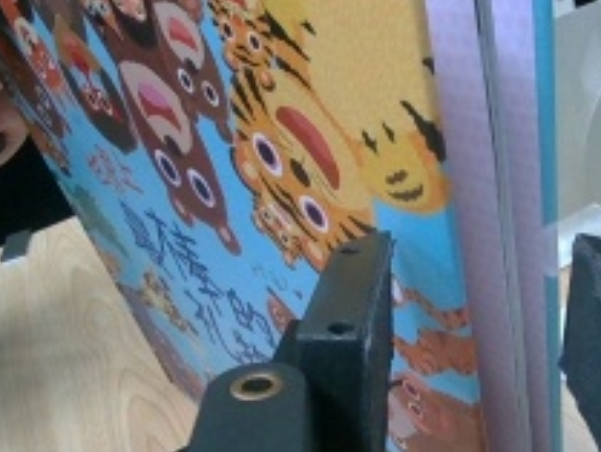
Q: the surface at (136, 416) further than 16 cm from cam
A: Yes.
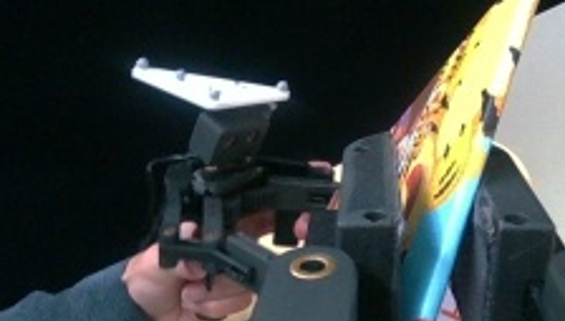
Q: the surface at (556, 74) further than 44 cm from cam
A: No.
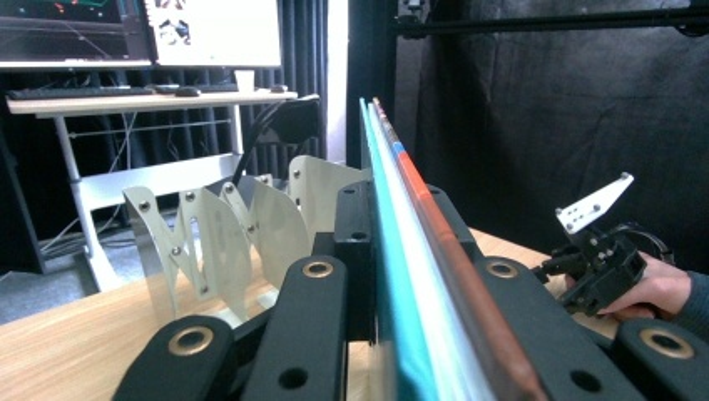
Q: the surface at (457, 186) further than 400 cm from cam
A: No.
